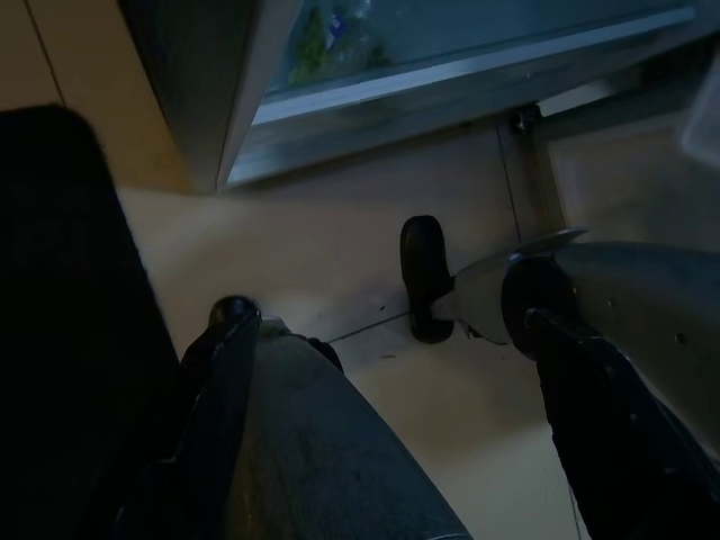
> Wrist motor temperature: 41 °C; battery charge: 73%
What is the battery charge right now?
73%
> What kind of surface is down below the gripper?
A pale tiled floor
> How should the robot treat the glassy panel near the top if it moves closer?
Move slowly and avoid bumping it
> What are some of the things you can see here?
Gripper jaws, a dark shoe, a glass-fronted case, floor tiles
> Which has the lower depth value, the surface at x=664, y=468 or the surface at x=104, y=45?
In the comparison between the surface at x=664, y=468 and the surface at x=104, y=45, the closer to the camera is the surface at x=664, y=468.
